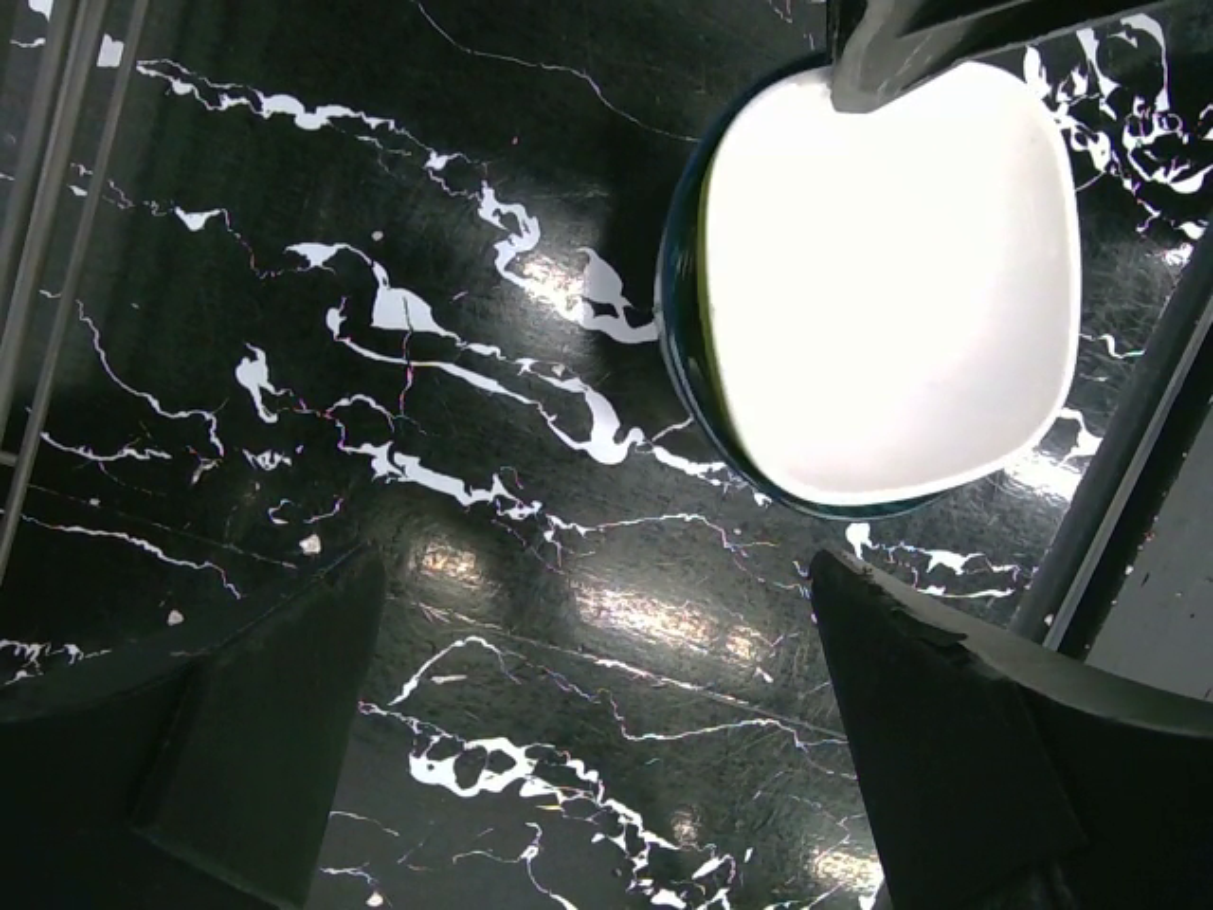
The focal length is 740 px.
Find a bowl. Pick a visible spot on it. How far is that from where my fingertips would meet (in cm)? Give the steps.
Where the fingertips would meet: pixel (599, 558), depth ≈ 14.9 cm
Bowl: pixel (891, 285), depth ≈ 18.3 cm
Forward = object depth - fingertip depth = 18.3 - 14.9 = 3.4 cm
Right of the fingertips ≈ 7.2 cm
Down from the fingertips ≈ -6.3 cm
Total distance = √(forward² + right² + down²) = √(3.4² + 7.2² + (-6.3)²) = 10.2 cm
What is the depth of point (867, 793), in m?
0.120
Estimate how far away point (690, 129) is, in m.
0.230
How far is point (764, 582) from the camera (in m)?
0.267
